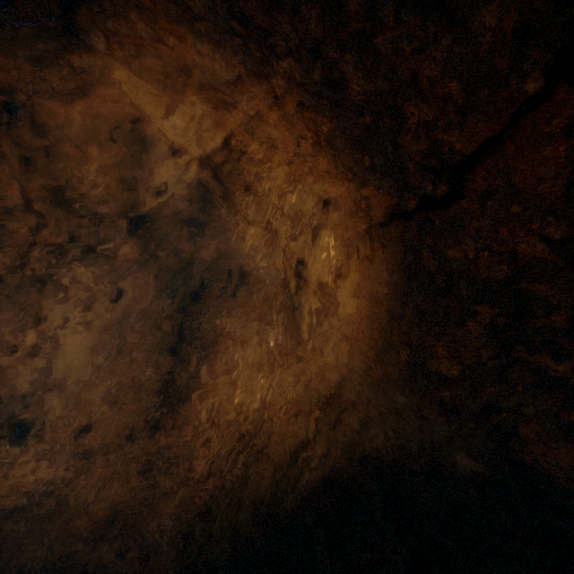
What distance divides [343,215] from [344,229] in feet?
0.46

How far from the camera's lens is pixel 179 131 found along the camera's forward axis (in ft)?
13.1

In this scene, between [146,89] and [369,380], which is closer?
[369,380]

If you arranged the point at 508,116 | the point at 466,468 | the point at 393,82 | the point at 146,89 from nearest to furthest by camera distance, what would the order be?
the point at 508,116 → the point at 393,82 → the point at 466,468 → the point at 146,89

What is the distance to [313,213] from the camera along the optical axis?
340 centimetres

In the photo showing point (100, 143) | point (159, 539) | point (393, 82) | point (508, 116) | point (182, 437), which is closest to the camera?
point (508, 116)

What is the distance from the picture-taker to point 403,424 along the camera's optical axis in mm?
2352

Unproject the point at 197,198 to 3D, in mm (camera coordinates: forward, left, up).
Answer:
(5629, 1750, 1733)

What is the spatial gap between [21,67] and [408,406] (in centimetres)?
504

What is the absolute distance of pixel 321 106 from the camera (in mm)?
2318

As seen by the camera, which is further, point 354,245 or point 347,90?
point 354,245

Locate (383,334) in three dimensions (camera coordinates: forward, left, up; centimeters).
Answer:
(251, -84, -41)

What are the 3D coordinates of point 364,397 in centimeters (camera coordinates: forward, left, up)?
(266, -72, -103)

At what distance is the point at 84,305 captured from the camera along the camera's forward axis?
5219 mm

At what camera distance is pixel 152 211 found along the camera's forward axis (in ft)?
18.5

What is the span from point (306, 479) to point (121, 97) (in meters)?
4.88

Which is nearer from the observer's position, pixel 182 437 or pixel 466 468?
pixel 466 468

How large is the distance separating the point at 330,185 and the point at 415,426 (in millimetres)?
2321

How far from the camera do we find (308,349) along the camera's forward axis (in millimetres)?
3666

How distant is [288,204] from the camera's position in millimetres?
3658

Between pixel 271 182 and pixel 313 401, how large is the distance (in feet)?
8.75

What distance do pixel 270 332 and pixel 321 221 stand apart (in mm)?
1713

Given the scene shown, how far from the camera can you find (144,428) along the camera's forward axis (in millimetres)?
3400
